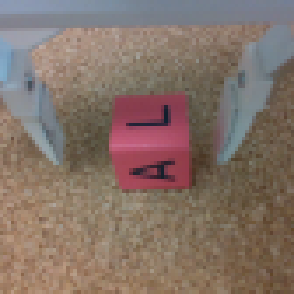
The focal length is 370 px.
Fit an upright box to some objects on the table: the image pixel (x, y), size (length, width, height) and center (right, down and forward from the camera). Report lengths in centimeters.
- red letter cube: [148, 148]; [3.5, 3.5, 3.5]; [0.3, -0.2, 18.1] cm

